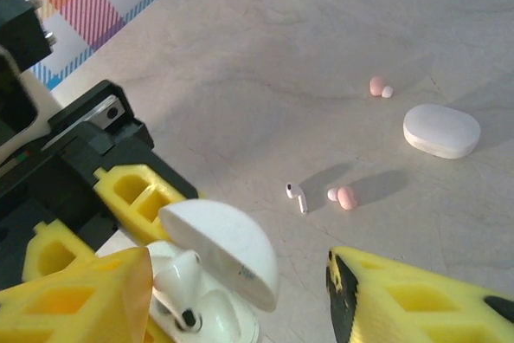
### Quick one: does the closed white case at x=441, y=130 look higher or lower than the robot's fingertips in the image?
higher

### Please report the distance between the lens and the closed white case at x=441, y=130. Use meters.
0.29

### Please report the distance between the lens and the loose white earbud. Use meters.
0.33

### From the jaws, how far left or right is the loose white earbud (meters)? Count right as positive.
0.06

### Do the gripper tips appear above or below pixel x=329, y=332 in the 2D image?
above

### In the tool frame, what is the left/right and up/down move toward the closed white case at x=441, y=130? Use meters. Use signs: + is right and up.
0.18, -0.05

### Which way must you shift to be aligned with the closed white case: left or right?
right

